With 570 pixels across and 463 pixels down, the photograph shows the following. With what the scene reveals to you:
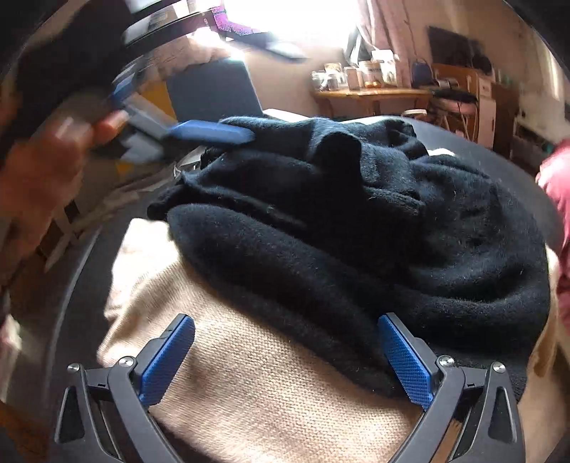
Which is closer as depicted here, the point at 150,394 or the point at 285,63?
the point at 150,394

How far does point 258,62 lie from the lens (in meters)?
0.906

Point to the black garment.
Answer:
(356,232)

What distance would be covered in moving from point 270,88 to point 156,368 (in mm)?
1366

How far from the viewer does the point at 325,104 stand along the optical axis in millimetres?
1093

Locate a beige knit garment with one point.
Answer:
(267, 385)

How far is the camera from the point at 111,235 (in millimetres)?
388

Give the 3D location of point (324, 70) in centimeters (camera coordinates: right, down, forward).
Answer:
(25.0, -109.7, 100.9)

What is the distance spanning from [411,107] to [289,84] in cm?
71.3

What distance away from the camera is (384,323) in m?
0.092

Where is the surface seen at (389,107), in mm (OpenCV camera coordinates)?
(526, -703, 836)

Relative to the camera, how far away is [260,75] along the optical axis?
96.1cm

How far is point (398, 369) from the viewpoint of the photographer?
0.073m

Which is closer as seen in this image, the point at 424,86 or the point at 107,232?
the point at 107,232

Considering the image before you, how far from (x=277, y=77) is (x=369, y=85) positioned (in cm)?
52.7

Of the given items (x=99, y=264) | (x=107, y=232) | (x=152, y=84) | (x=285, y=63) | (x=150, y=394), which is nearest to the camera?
(x=150, y=394)

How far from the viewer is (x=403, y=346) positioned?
2.85 inches

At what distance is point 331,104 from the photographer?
1.059 meters
